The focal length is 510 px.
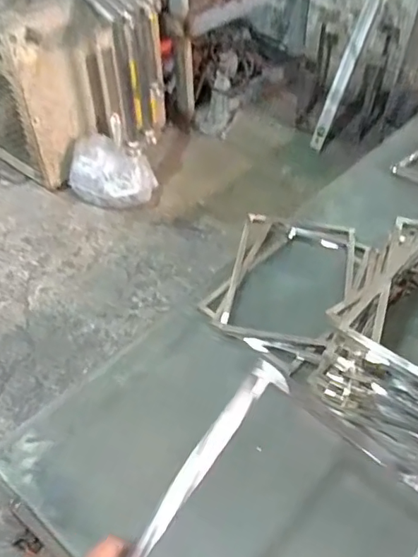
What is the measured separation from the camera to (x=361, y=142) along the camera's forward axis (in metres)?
1.892

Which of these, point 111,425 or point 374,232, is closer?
point 111,425

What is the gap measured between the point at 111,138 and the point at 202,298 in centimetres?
82.0

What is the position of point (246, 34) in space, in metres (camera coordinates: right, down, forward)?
(0.150, -0.925, 2.161)

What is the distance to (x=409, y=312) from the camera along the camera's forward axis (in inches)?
40.72

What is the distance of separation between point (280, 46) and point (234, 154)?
617mm

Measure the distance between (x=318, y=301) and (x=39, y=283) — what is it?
783mm

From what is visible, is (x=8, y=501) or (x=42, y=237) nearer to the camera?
(x=8, y=501)

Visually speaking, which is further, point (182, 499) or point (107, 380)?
point (107, 380)

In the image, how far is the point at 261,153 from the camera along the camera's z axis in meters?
1.852

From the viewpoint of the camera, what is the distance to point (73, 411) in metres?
0.920

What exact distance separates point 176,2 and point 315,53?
67.4 cm

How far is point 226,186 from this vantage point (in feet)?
5.736

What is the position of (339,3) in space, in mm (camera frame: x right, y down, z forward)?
(461, -945, 1966)

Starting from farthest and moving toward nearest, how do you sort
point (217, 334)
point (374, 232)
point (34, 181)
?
point (34, 181) > point (374, 232) > point (217, 334)

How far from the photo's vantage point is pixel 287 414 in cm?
88.5

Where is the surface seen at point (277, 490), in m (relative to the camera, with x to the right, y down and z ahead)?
(0.117, 0.361, 0.825)

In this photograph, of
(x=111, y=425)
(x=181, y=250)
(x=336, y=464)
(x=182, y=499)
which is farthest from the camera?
(x=181, y=250)

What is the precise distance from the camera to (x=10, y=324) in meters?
1.348

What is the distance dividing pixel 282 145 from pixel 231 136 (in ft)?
0.596

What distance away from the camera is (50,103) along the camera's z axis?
151.7cm

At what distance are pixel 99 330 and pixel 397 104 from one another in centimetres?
121.7

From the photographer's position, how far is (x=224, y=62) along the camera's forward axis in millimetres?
2033
